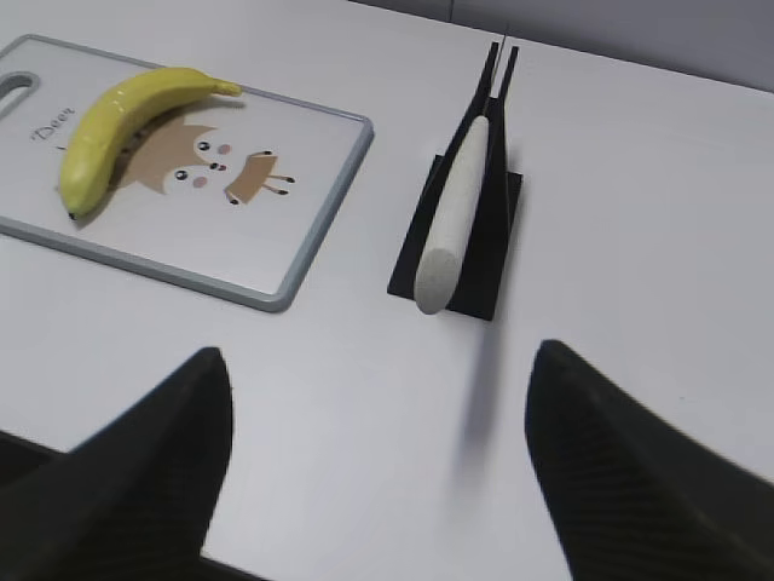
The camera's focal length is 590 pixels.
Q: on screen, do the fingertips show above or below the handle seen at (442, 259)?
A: below
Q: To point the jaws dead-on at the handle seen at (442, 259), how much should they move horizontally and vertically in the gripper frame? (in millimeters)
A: 29 millimeters to the right and 33 millimeters down
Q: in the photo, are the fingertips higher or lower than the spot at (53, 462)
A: higher
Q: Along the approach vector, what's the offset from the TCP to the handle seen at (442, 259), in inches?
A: 5.6 inches
